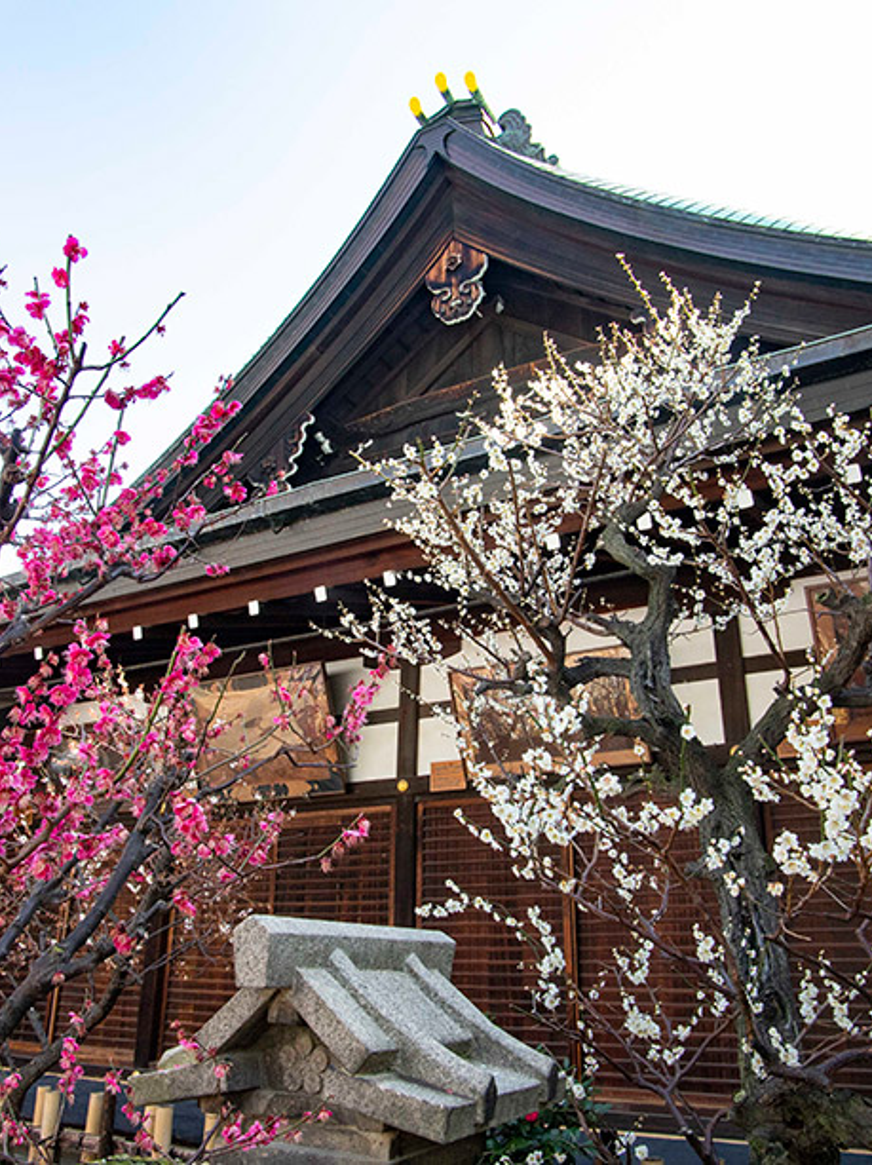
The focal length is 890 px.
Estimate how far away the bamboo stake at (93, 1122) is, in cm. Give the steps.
Opposite edges: (99, 1091), (88, 1161)
Physical size ≈ 41.2 cm
Size in pixels = sqrt((99 - 88)^2 + (1161 - 1091)^2) = 71 px
Depth = focal length * physical size / size in pixels = 890 * 41.2 / 71 = 516.5 cm
